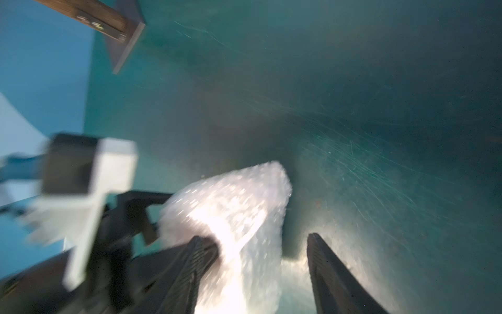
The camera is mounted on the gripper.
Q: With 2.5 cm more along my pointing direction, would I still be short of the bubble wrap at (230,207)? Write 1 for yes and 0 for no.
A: 1
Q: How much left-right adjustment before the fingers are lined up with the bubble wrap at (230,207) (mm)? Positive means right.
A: -16
